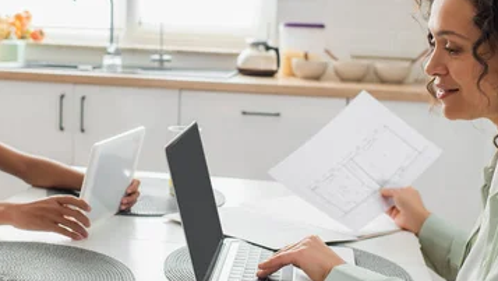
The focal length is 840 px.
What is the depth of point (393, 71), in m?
3.51
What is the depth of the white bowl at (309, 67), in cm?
355.9
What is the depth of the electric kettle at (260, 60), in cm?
358.6
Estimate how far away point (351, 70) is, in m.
3.54
